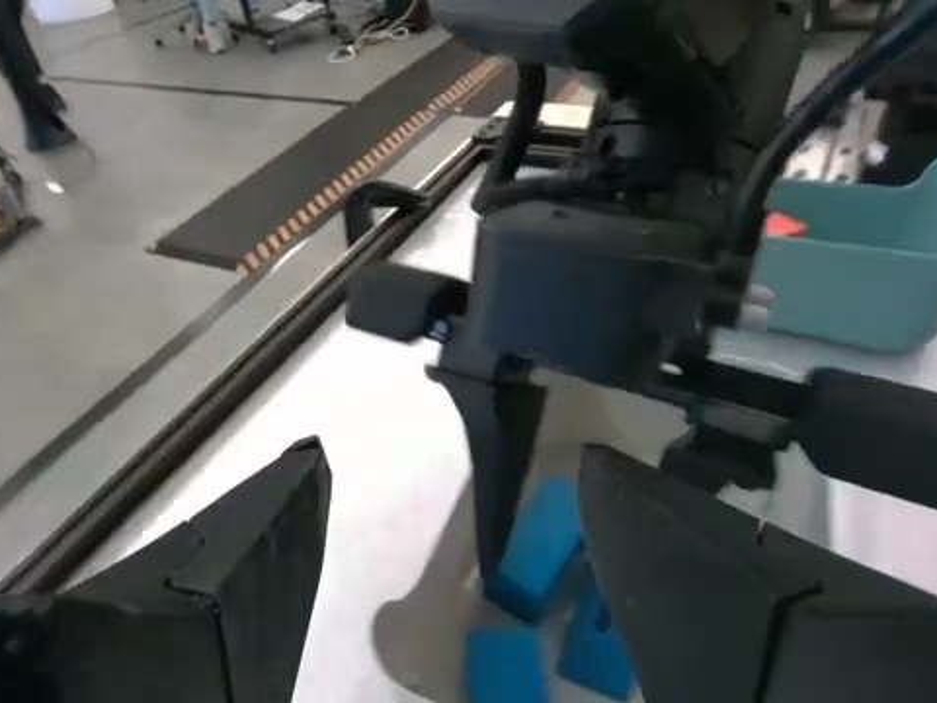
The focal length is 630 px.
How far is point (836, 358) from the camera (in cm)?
41.4
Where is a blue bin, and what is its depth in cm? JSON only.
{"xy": [871, 280], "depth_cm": 36.8}
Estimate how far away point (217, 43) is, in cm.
448.5
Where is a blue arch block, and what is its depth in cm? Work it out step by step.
Location: (545, 537)
Edges: (510, 611), (573, 484)
Size in the image = sqrt((573 - 510)**2 + (611 - 484)**2) = 142 px
Physical size ~ 6.9 cm
Distance from the camera = focal length * physical size / size in the image = 630 * 6.9 / 142 = 30.6 cm
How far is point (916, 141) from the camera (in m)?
0.48
